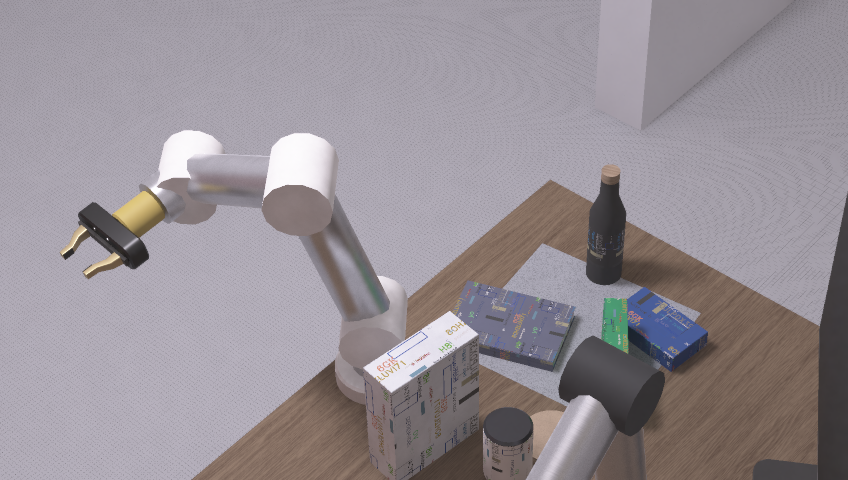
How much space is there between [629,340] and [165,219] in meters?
0.767

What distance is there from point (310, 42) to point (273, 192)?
2095 millimetres

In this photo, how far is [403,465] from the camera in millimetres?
2478

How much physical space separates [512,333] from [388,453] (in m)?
0.339

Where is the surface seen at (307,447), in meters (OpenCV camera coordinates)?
(-0.179, 0.319, 2.559)

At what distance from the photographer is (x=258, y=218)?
3.885 m

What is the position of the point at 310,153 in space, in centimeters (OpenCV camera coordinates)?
(-16.0, -12.2, 235.3)

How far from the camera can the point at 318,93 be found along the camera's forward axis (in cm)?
420.9

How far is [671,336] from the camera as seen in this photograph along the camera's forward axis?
104.70 inches

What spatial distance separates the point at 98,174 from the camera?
13.155ft

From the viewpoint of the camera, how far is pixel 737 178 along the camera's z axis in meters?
3.943

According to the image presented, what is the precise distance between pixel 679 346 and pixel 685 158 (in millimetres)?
1420

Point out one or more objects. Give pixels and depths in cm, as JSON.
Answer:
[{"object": "box", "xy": [662, 330], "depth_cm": 266.9}, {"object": "bottle", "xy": [606, 230], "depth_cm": 270.2}]

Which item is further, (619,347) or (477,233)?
(477,233)

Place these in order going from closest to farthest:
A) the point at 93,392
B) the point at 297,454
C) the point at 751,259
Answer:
the point at 297,454 < the point at 93,392 < the point at 751,259

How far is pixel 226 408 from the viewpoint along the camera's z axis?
11.401 ft

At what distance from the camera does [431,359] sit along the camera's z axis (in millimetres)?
2391
